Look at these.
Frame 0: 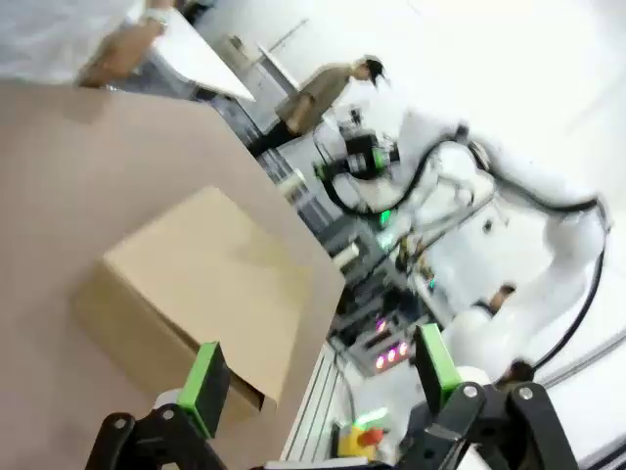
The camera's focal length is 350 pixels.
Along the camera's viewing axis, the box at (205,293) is 0.316 meters out.
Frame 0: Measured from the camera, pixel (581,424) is 1.743 meters away.
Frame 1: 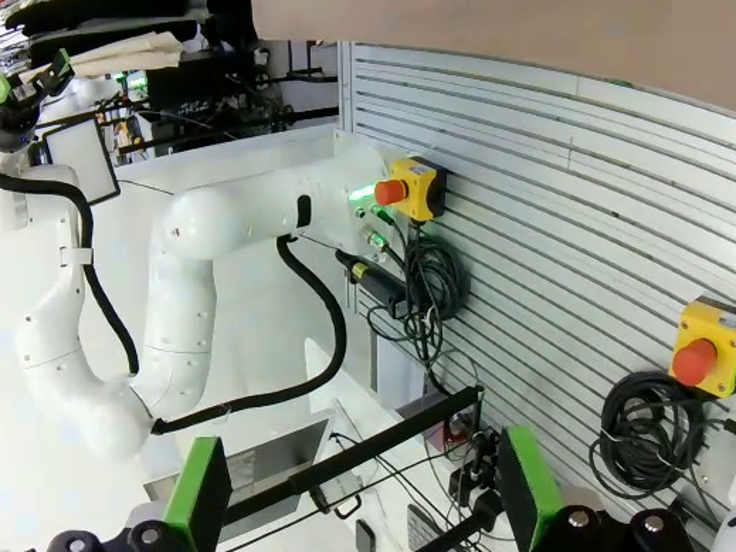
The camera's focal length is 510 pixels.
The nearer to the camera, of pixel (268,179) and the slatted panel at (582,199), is the slatted panel at (582,199).
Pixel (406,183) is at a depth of 0.771 meters.
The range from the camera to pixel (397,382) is 1.051 meters.
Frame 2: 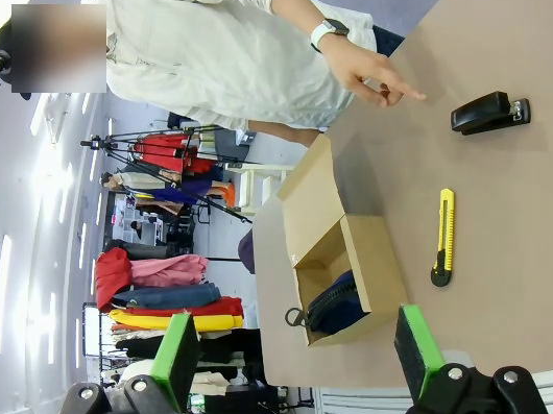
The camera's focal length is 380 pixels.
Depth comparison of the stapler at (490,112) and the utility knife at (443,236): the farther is the utility knife.
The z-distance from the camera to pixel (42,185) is 4.228 meters.
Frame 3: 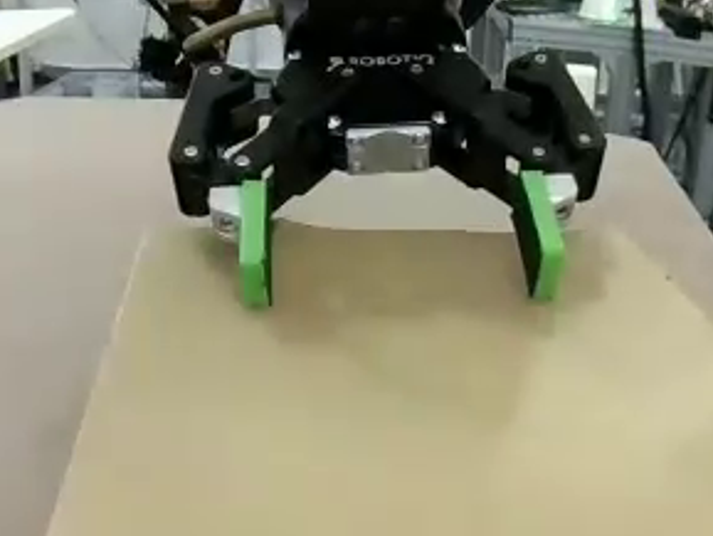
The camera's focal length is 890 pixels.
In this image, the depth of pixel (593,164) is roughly 0.313 meters.
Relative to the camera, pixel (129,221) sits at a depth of 0.538 meters.
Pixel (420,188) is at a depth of 0.617 meters.
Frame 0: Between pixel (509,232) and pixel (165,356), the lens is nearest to pixel (165,356).
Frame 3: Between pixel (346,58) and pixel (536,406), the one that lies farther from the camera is pixel (346,58).
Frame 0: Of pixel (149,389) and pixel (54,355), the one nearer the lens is pixel (54,355).
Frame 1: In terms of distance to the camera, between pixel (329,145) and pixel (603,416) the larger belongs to pixel (329,145).
